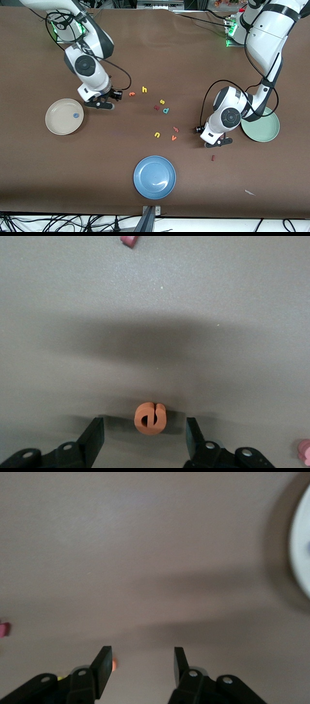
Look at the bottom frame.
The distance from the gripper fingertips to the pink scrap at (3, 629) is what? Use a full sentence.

From the fingertips, the distance to the pink scrap at (3, 629) comes to 21.5 centimetres.

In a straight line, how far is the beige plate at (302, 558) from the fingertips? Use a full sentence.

The distance separating the beige plate at (302, 558) from the fingertips is 21.2 centimetres.

